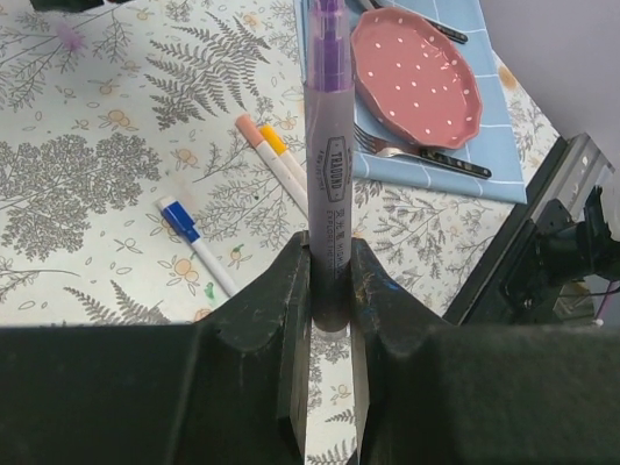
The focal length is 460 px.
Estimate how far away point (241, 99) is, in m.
0.427
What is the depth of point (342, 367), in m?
0.377
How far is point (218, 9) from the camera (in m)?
0.455
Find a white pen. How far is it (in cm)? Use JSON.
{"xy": [244, 124], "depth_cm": 41.0}
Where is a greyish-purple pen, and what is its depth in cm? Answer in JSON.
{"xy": [329, 80], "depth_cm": 9.2}
